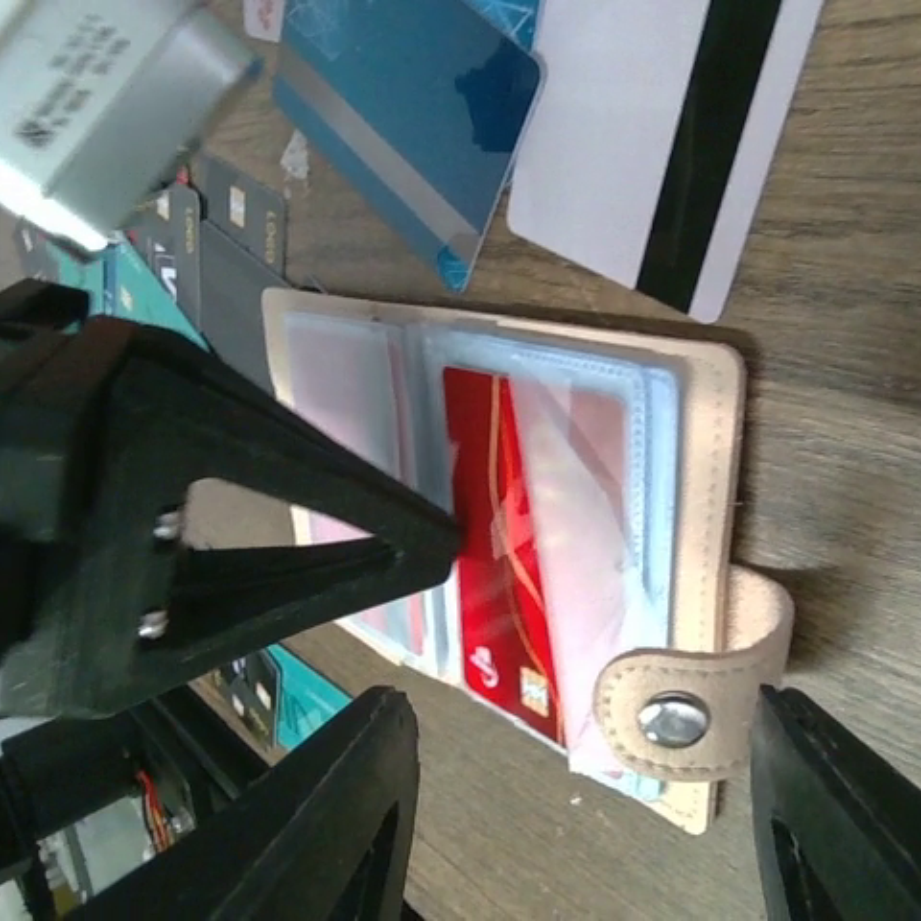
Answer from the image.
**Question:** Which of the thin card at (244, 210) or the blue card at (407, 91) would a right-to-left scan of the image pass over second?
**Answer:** The thin card.

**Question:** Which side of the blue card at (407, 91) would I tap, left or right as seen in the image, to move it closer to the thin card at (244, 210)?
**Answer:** Right.

